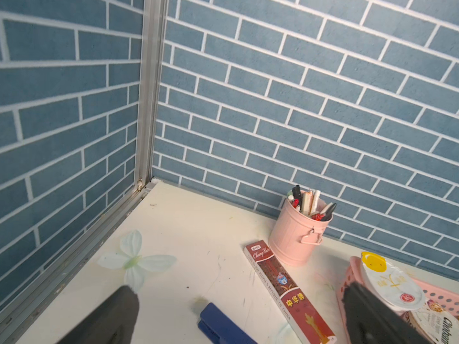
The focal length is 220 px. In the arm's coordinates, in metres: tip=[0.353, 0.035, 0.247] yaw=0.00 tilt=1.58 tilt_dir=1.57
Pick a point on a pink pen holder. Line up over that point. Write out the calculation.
Pink pen holder: at (296, 239)
Going straight down, the gripper lands: below the image
Gap right in the image: about 0.168 m
Gap up in the image: about 0.249 m
Image right, in the arm's axes = (cos(yaw), sin(yaw)) = (cos(0.00), sin(0.00)) = (1.000, 0.000)
Image up, in the arm's axes = (-sin(yaw), cos(yaw)) = (0.000, 1.000)
Move = gap right * image right + gap up * image up = 0.168 * (1.000, 0.000) + 0.249 * (0.000, 1.000) = (0.168, 0.249) m
Goal = tip + move = (0.353, 0.035) + (0.168, 0.249) = (0.521, 0.284) m
Length of the move = sqrt(0.168^2 + 0.249^2) = 0.300 m
Lined up before the move (within 0.02 m)? 0.300 >= 0.02, so no
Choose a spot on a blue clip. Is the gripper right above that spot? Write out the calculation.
Blue clip: at (222, 325)
Going straight down, the gripper lands: below the image
Gap right in the image: about 0.041 m
Gap up in the image: about 0.106 m
Image right, in the arm's axes = (cos(yaw), sin(yaw)) = (cos(0.00), sin(0.00)) = (1.000, 0.000)
Image up, in the arm's axes = (-sin(yaw), cos(yaw)) = (0.000, 1.000)
Move = gap right * image right + gap up * image up = 0.041 * (1.000, 0.000) + 0.106 * (0.000, 1.000) = (0.041, 0.106) m
Goal = tip + move = (0.353, 0.035) + (0.041, 0.106) = (0.394, 0.141) m
Length of the move = sqrt(0.041^2 + 0.106^2) = 0.114 m
Lined up (within 0.02 m)? 0.114 >= 0.02, so no
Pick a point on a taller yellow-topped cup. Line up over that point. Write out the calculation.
Taller yellow-topped cup: at (389, 285)
Going straight down, the gripper lands: below the image
Gap right in the image: about 0.277 m
Gap up in the image: about 0.154 m
Image right, in the arm's axes = (cos(yaw), sin(yaw)) = (cos(0.00), sin(0.00)) = (1.000, 0.000)
Image up, in the arm's axes = (-sin(yaw), cos(yaw)) = (0.000, 1.000)
Move = gap right * image right + gap up * image up = 0.277 * (1.000, 0.000) + 0.154 * (0.000, 1.000) = (0.277, 0.154) m
Goal = tip + move = (0.353, 0.035) + (0.277, 0.154) = (0.630, 0.189) m
Length of the move = sqrt(0.277^2 + 0.154^2) = 0.317 m
Lined up before the move (within 0.02 m)? 0.317 >= 0.02, so no
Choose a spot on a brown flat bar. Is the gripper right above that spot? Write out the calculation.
Brown flat bar: at (288, 292)
Going straight down, the gripper lands: below the image
Gap right in the image: about 0.157 m
Gap up in the image: about 0.181 m
Image right, in the arm's axes = (cos(yaw), sin(yaw)) = (cos(0.00), sin(0.00)) = (1.000, 0.000)
Image up, in the arm's axes = (-sin(yaw), cos(yaw)) = (0.000, 1.000)
Move = gap right * image right + gap up * image up = 0.157 * (1.000, 0.000) + 0.181 * (0.000, 1.000) = (0.157, 0.181) m
Goal = tip + move = (0.353, 0.035) + (0.157, 0.181) = (0.510, 0.216) m
Length of the move = sqrt(0.157^2 + 0.181^2) = 0.240 m
Lined up (within 0.02 m)? 0.240 >= 0.02, so no
